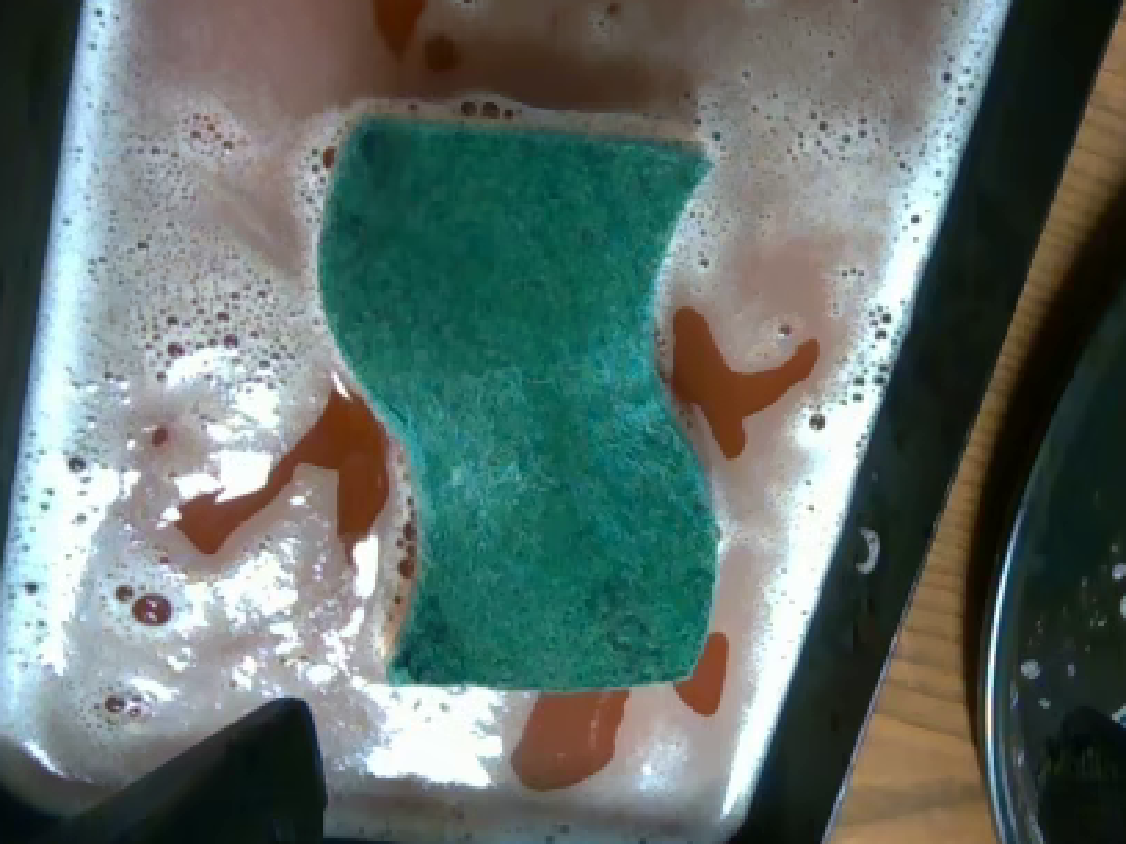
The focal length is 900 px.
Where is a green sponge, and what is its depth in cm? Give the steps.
Pixel: (531, 420)
Opposite edges: (509, 126), (526, 689)
Apparent size = √((526 - 509)² + (689 - 126)²) = 563 px
True size ≈ 11.2 cm
Depth = focal length × true size / apparent size = 900 × 11.2 / 563 = 17.9 cm
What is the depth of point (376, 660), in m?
0.204
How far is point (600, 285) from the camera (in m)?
0.173
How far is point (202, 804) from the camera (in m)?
0.073
